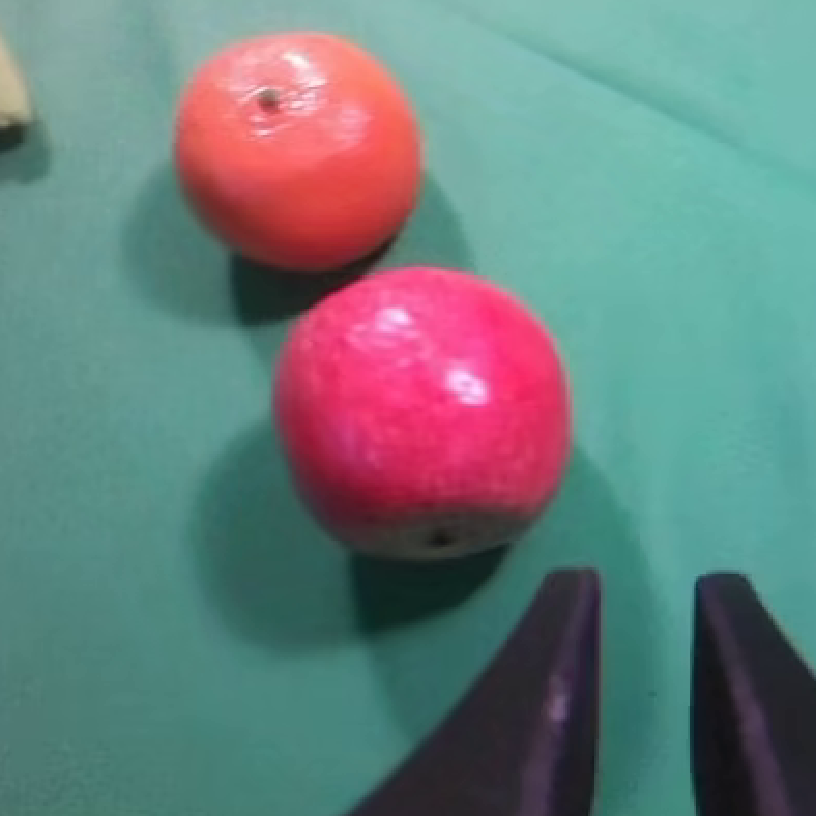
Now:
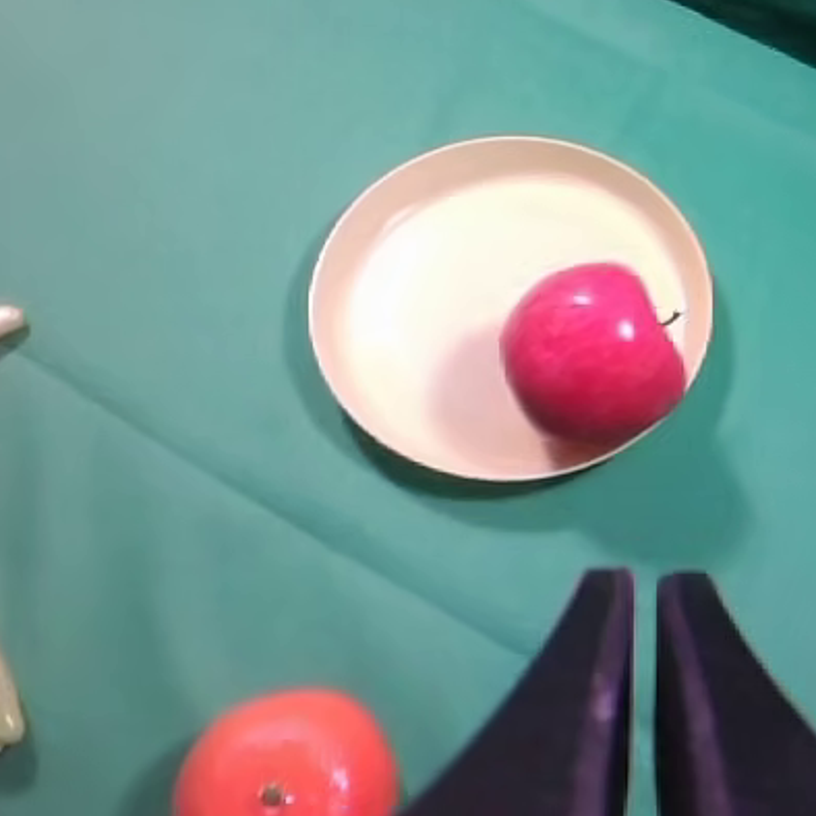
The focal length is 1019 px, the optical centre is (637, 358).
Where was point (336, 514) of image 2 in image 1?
out of view
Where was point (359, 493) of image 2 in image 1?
out of view
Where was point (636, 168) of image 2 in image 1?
out of view
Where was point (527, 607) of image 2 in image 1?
[565, 19]
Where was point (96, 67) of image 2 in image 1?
out of view
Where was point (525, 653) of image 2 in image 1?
[563, 62]
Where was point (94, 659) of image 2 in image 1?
[105, 68]
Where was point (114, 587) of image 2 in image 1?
[125, 4]
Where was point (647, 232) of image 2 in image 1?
out of view
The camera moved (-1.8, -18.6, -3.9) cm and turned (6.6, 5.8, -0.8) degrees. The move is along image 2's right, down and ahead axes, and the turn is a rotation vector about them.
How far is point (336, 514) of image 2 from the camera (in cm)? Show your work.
In image 1: out of view, so can't triangulate
Estimated depth ≈ 44.0 cm
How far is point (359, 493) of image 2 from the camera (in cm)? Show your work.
In image 1: out of view, so can't triangulate
Estimated depth ≈ 44.5 cm
